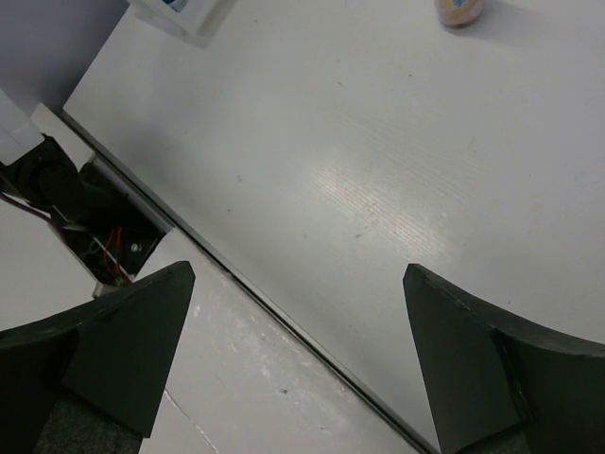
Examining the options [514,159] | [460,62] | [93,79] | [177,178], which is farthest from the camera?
[93,79]

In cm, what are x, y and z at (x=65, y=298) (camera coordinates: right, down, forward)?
(-34.1, 10.3, 51.1)

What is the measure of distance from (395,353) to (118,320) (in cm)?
28.6

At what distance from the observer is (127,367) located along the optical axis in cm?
9.9

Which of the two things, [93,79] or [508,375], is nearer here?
[508,375]

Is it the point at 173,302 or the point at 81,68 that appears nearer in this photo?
the point at 173,302

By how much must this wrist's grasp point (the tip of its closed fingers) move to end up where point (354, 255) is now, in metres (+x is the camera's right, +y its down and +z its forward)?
(0.049, 0.012, 0.221)

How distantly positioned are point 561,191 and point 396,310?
0.17 meters

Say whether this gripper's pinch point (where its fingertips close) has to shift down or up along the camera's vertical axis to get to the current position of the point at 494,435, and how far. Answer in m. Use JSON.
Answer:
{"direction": "down", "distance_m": 0.025}

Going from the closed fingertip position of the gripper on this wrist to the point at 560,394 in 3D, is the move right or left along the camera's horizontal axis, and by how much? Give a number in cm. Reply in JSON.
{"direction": "right", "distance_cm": 4.4}

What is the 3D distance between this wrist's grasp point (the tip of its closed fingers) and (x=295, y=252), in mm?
246

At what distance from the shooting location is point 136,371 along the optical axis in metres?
0.10

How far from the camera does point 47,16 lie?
57.3 centimetres

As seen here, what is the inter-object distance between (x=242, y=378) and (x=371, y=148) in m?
0.27

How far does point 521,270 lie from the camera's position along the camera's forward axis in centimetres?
31.2

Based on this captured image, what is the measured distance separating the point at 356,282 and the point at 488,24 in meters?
0.29

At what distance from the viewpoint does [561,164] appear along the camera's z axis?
31.8cm

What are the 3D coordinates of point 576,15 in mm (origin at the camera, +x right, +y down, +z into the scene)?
(246, -194, 341)

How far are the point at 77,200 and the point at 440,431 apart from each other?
0.45 m

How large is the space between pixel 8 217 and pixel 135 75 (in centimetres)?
31.5

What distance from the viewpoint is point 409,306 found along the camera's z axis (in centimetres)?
14.2

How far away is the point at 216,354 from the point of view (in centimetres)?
39.8

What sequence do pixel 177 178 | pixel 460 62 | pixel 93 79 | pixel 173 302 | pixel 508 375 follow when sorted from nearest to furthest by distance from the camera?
pixel 508 375 → pixel 173 302 → pixel 460 62 → pixel 177 178 → pixel 93 79

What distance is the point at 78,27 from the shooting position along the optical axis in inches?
23.89

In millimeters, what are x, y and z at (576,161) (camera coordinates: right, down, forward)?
(227, -54, 314)

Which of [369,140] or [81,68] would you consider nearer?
[369,140]

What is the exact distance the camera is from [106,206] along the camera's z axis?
0.47 metres
